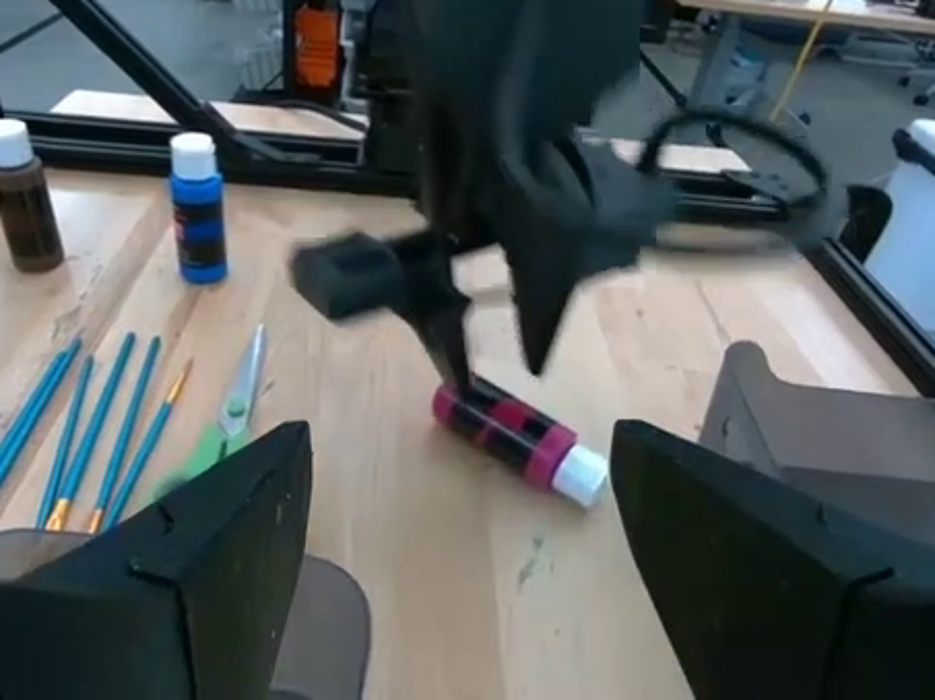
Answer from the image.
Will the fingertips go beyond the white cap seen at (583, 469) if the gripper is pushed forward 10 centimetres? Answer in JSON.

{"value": false}

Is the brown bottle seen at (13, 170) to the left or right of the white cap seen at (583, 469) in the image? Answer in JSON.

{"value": "left"}

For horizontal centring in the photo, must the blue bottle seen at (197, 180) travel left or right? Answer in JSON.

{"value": "right"}

